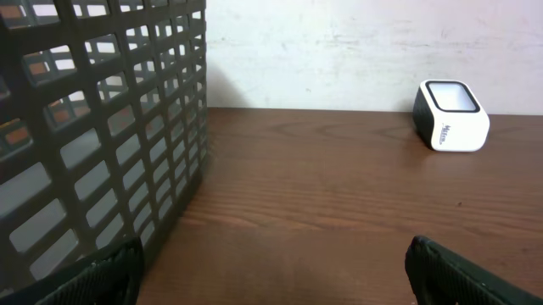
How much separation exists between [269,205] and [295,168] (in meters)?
0.090

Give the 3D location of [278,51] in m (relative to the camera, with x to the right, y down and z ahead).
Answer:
(0.009, -0.194, 0.523)

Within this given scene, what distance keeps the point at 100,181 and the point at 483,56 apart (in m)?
0.657

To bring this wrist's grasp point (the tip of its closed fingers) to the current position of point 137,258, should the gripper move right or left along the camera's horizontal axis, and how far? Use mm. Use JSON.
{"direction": "left", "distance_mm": 47}

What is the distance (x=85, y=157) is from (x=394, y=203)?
0.332m

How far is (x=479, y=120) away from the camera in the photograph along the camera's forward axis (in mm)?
419

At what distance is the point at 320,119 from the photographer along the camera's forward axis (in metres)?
0.558

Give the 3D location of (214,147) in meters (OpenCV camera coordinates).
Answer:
(-0.102, -0.009, 0.472)

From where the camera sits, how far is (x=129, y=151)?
198 millimetres

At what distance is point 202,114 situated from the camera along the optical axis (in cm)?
33.4

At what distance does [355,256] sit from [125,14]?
0.287 m

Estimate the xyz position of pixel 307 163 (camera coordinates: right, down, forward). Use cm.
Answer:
(5.2, 1.7, 42.9)

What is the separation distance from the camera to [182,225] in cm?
32.1

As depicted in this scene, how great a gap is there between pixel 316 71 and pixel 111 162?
17.45 inches

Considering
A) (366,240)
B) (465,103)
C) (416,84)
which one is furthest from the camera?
(416,84)

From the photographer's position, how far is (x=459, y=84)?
471 mm

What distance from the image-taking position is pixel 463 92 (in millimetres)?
458

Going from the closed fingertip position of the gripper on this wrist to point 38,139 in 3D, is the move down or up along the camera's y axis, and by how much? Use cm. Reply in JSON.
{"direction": "up", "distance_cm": 4.0}

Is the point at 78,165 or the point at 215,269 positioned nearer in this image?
the point at 78,165

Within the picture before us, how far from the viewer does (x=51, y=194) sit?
0.136 metres

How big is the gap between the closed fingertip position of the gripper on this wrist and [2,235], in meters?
0.117

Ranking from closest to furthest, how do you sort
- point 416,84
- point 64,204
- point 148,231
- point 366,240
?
point 64,204 < point 148,231 < point 366,240 < point 416,84

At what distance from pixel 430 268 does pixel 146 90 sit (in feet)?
0.676

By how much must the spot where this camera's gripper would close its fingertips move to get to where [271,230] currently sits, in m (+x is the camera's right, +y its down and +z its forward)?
(-0.002, 0.054, 0.220)

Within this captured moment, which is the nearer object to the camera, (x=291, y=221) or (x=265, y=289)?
(x=265, y=289)

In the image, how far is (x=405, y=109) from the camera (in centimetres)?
58.2

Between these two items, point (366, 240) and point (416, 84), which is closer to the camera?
point (366, 240)
